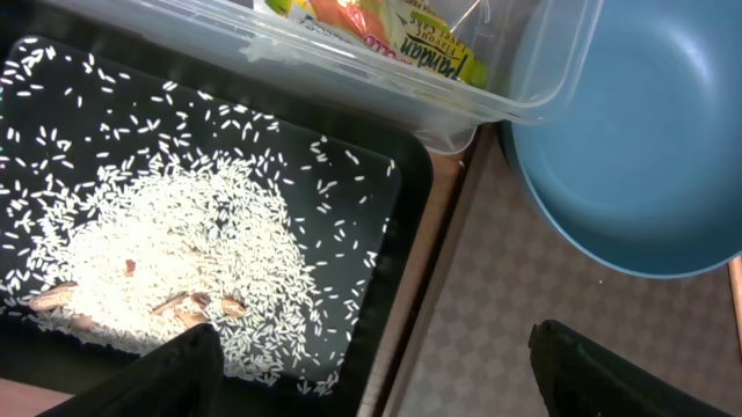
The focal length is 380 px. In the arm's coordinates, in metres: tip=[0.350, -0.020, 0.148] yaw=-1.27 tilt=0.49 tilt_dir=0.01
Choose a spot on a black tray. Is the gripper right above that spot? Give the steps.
Black tray: at (48, 360)
Going straight down, the gripper lands at: (337, 263)
Offset right in the picture ~ -0.167 m
Offset up in the picture ~ -0.054 m
Picture right, in the arm's axes = (cos(yaw), sin(yaw)) = (cos(-1.27), sin(-1.27)) = (0.296, -0.955)
Picture up, in the arm's axes = (-sin(yaw), cos(yaw)) = (0.955, 0.296)
Move = offset right * picture right + offset up * picture up = -0.167 * (0.296, -0.955) + (-0.054) * (0.955, 0.296) = (-0.101, 0.144) m
Goal = tip + move = (0.350, -0.020) + (-0.101, 0.144) = (0.249, 0.124) m
Distance to move = sqrt((-0.101)**2 + 0.144**2) = 0.176 m
Lined up (within 0.02 m)? 0.176 >= 0.02, so no
